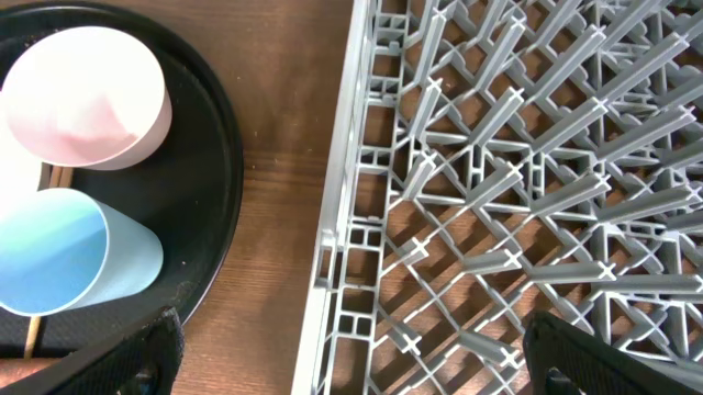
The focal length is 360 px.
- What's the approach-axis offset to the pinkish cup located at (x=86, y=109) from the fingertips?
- 0.253 metres
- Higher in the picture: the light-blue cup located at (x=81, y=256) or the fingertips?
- the light-blue cup located at (x=81, y=256)
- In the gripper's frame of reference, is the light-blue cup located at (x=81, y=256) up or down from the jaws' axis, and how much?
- down by 0.082 metres
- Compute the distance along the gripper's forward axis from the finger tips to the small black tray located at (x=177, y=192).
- 0.212 metres
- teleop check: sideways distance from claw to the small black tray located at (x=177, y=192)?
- left by 0.151 metres
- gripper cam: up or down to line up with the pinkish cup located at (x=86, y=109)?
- up
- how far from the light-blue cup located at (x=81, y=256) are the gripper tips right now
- 0.268 metres
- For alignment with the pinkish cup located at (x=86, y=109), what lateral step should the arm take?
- left by 0.242 metres
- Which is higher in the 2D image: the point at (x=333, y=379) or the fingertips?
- the fingertips
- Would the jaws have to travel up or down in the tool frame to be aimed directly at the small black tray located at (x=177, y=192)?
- down
